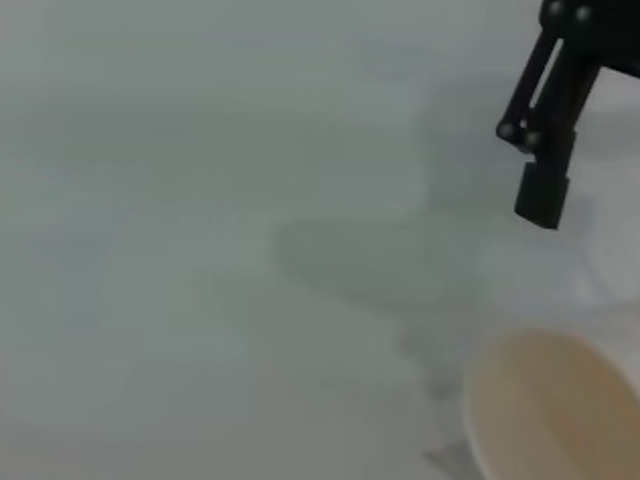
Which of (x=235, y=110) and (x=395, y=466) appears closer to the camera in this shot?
(x=395, y=466)

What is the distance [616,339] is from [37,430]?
20.2 centimetres

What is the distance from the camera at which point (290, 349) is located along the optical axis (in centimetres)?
49.0

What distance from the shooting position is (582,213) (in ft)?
1.938

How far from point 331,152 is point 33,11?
0.933 ft

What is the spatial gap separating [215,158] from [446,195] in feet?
0.390

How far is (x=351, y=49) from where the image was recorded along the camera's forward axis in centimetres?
76.2

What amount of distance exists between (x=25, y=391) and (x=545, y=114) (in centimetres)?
21.4

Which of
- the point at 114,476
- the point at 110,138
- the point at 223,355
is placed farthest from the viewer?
the point at 110,138

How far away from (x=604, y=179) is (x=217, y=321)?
0.222 metres

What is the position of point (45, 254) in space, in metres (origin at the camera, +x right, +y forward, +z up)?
(-0.123, 0.547, -0.006)

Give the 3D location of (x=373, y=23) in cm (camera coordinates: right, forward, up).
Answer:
(3.4, 80.0, 13.8)

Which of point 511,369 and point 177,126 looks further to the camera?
point 177,126

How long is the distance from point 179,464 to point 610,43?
0.654 ft

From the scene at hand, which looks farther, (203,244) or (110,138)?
(110,138)

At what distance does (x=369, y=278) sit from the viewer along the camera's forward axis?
0.536 m

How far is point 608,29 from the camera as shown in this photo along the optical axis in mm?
407

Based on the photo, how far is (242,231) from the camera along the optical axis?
568 millimetres

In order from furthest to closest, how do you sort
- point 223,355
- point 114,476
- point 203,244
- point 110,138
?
point 110,138, point 203,244, point 223,355, point 114,476

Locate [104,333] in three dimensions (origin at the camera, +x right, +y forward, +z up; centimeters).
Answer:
(-8.7, 49.6, -3.8)

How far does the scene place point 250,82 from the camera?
0.717 m

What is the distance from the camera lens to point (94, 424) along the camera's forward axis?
446 mm

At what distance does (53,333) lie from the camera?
1.622 ft
